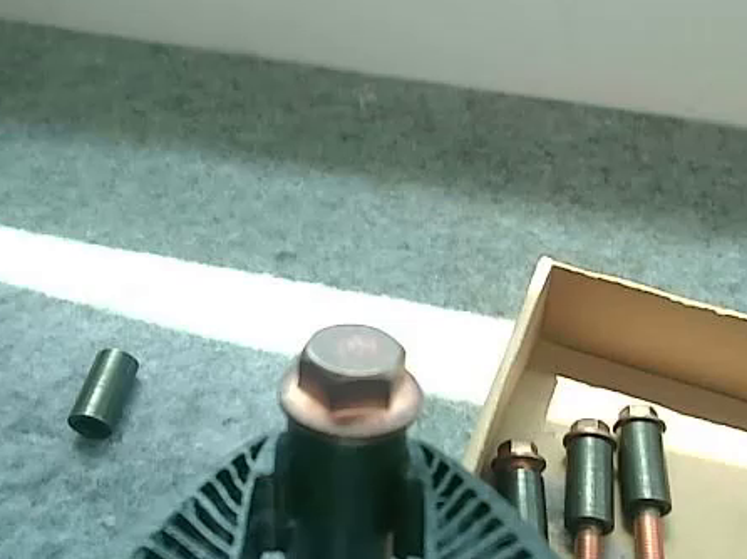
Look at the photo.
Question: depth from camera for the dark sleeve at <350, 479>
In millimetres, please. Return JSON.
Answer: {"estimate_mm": 110}

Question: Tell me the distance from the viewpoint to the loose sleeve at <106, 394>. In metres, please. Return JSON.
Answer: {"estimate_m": 0.30}

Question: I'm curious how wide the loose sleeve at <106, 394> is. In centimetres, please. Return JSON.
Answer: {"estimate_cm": 2}

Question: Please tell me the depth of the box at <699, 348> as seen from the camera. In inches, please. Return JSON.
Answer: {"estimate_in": 12}

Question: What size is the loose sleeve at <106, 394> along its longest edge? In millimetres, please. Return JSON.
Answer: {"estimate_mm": 38}

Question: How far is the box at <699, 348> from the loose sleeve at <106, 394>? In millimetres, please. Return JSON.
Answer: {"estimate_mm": 244}

